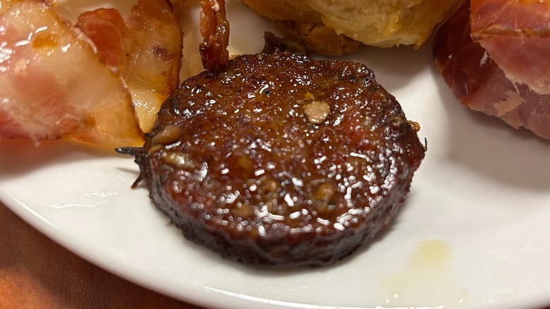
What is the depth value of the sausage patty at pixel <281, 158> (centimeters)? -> about 18.3 centimeters
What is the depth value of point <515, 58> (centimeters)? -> about 19.5 centimeters
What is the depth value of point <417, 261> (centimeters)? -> about 18.1 centimeters
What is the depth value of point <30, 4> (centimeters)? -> about 19.4 centimeters
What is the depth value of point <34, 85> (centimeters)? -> about 18.9 centimeters
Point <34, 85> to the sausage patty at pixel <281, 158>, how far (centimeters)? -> about 6.4 centimeters
